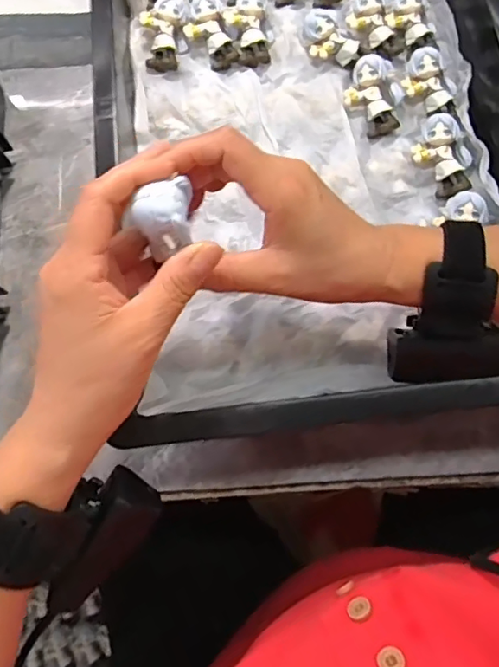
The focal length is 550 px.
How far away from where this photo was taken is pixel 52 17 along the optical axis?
0.451 meters

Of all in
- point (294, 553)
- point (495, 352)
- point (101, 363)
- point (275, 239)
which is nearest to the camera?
point (101, 363)

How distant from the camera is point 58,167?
0.439 metres

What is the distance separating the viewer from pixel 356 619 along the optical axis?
10.93 inches

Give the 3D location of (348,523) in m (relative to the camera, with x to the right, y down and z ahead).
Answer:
(0.139, 0.258, 0.823)

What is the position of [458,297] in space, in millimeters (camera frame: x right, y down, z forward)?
(108, -21, 285)

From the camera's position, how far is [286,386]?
1.207 ft

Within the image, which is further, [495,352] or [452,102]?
[452,102]

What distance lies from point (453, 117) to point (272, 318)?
0.655ft

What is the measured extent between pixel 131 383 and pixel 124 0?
1.140 ft

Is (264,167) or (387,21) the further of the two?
(387,21)

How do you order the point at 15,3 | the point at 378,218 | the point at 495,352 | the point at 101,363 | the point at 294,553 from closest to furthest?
the point at 101,363 < the point at 495,352 < the point at 378,218 < the point at 15,3 < the point at 294,553

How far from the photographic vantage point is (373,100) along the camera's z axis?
15.75 inches

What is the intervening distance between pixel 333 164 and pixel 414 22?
0.133 metres

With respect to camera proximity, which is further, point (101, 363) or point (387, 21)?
point (387, 21)

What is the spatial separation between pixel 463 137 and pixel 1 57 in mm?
391

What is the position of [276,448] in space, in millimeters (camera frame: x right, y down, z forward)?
(18, 76, 397)

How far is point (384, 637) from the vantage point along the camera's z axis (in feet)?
0.877

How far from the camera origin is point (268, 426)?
31.6 centimetres

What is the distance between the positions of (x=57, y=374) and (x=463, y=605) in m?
0.203

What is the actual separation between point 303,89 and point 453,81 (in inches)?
4.67

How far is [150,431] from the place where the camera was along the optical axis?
0.304 m

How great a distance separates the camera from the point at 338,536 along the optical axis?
82.4cm
